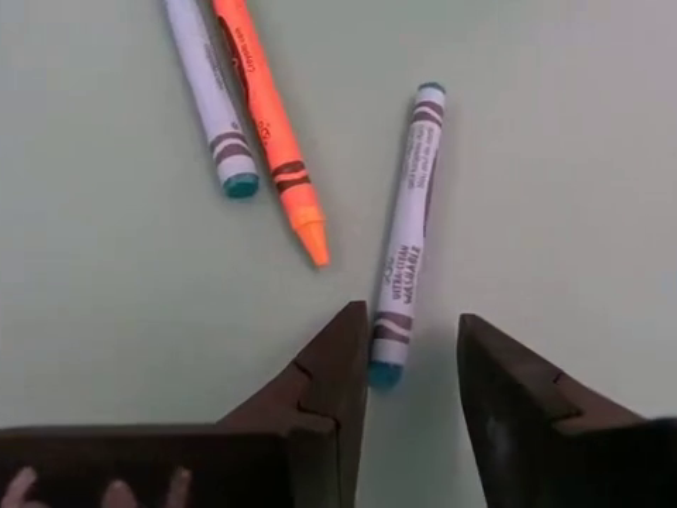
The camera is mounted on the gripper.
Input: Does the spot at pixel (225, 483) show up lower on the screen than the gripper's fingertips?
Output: yes
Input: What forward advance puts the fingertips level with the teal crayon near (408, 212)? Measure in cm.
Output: 1.8 centimeters
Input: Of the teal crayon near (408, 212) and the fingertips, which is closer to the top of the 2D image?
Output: the teal crayon near (408, 212)
